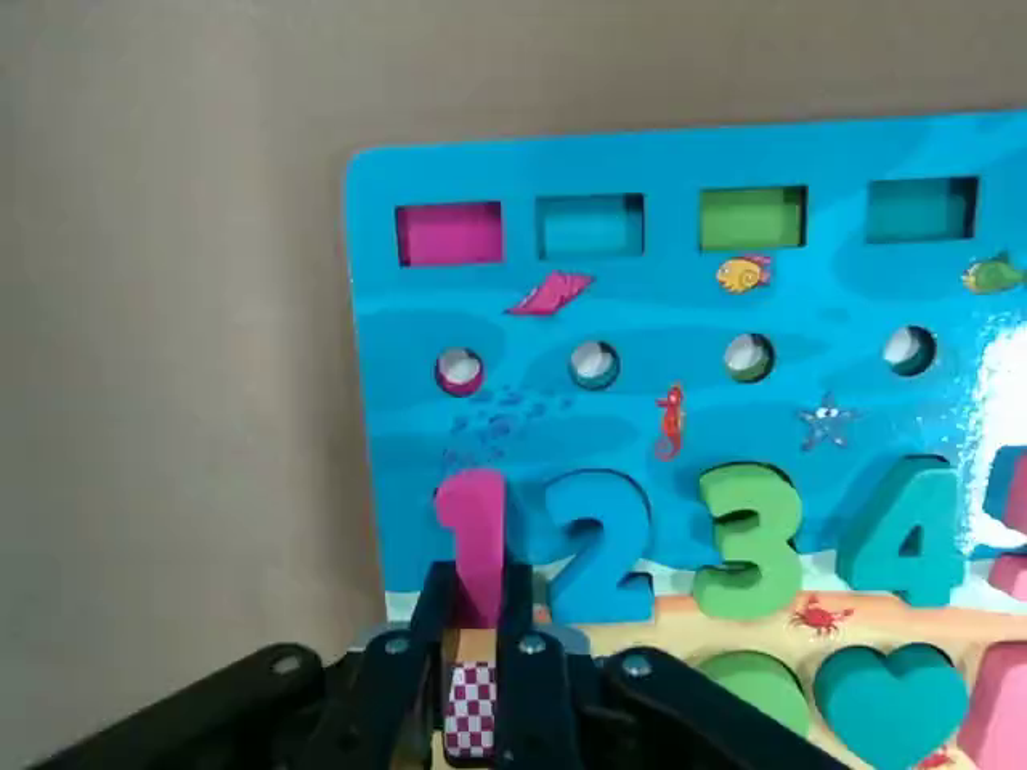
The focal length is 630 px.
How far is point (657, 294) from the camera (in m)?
0.147
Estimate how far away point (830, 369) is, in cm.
15.0
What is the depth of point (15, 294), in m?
0.157
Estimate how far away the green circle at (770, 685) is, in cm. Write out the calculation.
True size ≈ 2.7 cm
Edge pixels: (719, 654), (809, 709)
Size in the image = √((809 - 719)² + (709 - 654)²) = 105 px
Depth = focal length · true size / size in the image = 630 · 2.7 / 105 = 16.2 cm
